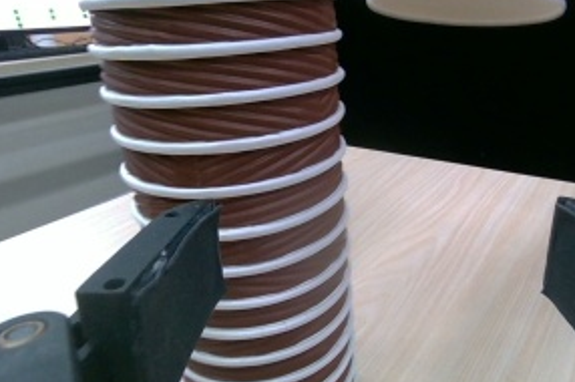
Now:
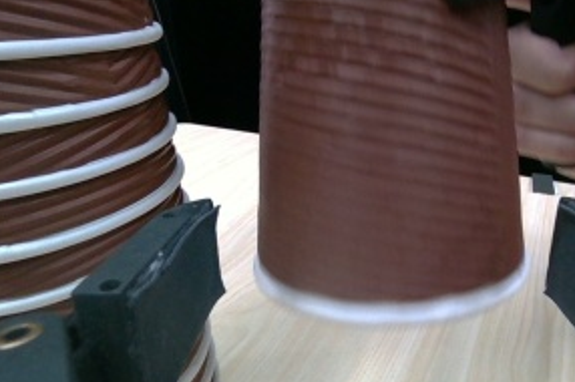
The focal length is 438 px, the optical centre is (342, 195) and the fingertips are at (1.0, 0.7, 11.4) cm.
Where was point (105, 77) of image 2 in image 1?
[293, 116]
